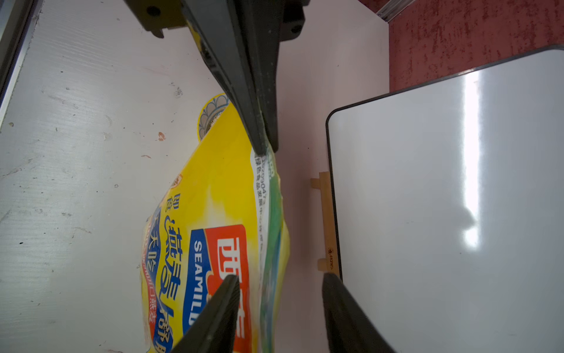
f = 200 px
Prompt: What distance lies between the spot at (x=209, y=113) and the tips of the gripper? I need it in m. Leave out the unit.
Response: 0.277

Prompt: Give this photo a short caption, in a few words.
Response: Gripper holding a printed packet

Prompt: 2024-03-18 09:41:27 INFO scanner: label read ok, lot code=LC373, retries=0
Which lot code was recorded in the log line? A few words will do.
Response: Lot code LC373

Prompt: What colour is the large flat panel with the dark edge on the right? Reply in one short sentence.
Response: The panel is white.

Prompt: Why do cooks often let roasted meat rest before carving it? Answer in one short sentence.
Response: Resting helps the meat hold on to its juices when it is cut.

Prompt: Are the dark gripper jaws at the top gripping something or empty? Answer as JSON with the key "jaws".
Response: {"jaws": "gripping something"}

